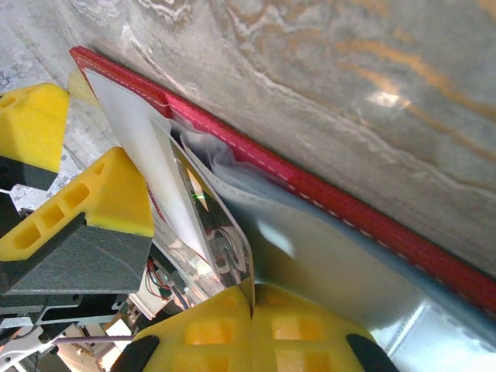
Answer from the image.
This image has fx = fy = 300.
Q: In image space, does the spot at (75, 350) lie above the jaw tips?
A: No.
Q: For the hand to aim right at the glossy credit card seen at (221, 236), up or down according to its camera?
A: Up.
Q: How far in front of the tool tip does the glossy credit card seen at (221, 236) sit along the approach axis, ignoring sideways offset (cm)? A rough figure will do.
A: ~1 centimetre.
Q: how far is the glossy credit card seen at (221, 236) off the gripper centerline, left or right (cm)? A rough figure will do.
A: Left 1 centimetre.
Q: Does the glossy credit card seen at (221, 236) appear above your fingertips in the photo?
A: Yes.
